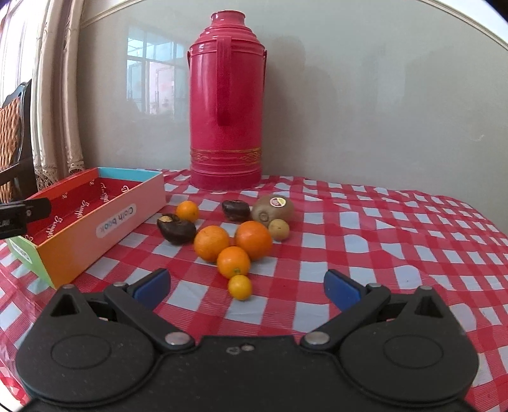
The camera sees the colourful open box near (95, 218) at a depth of 22.6 centimeters.
The real-world width of the small yellow fruit near (240, 287) is close to 2.1 centimeters.
The small tan fruit near (278, 229) lies at roughly 27.8 centimeters from the camera.
Of the two, the kiwi near (273, 207) and the tall red thermos near (227, 101), the farther is the tall red thermos.
Of the tablecloth near (397, 254) and the small yellow fruit near (240, 287), the shallower in depth is the small yellow fruit.
Going straight from the small yellow fruit near (240, 287) to the colourful open box near (95, 218) covers 17.7 centimeters.
